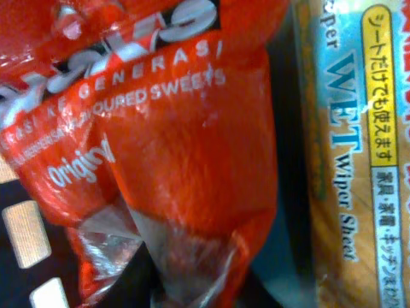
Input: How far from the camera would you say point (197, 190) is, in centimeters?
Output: 7.3 cm
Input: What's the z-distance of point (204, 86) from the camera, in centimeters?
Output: 7.2 cm
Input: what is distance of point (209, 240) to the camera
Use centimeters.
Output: 7.4 cm
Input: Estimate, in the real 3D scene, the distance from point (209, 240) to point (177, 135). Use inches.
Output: 1.2 in
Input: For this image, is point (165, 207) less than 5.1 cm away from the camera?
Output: no
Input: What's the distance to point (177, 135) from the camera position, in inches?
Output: 2.8 in
